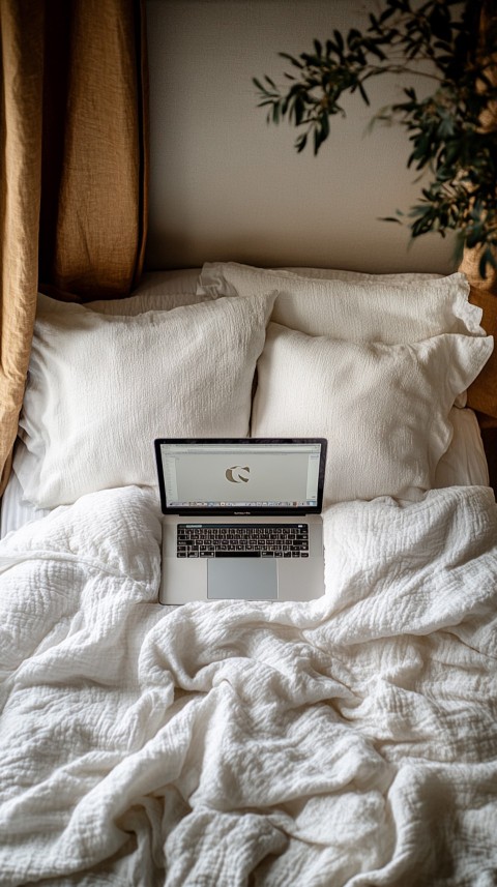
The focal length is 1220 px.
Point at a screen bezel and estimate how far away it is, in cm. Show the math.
Location: (244, 508)
Opposite edges: (157, 475), (323, 477)
Size in pixels = √((323 − 157)² + (477 − 475)²) = 166 px
True size ≈ 34.6 cm
Distance = focal length × true size ÷ size in pixels = 1220 × 34.6 ÷ 166 = 254.3 cm
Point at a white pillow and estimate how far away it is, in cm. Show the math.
Location: (354, 303)
Opposite edges: (199, 285), (480, 318)
Size in pixels = √((480 − 199)² + (318 − 285)²) = 283 px
True size ≈ 64.9 cm
Distance = focal length × true size ÷ size in pixels = 1220 × 64.9 ÷ 283 = 279.8 cm
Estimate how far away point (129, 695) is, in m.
2.260
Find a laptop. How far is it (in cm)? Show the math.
Location: (241, 519)
Opposite edges: (187, 601), (293, 438)
Size in pixels = √((293 − 187)² + (601 − 438)²) = 194 px
True size ≈ 40.1 cm
Distance = focal length × true size ÷ size in pixels = 1220 × 40.1 ÷ 194 = 252.2 cm
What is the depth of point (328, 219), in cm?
287.0
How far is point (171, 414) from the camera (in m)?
2.607
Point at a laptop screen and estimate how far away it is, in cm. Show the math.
Location: (240, 475)
Opposite edges: (159, 475), (323, 475)
Size in pixels = 323 − 159 = 164 px
True size ≈ 33.5 cm
Distance = focal length × true size ÷ size in pixels = 1220 × 33.5 ÷ 164 = 249.2 cm
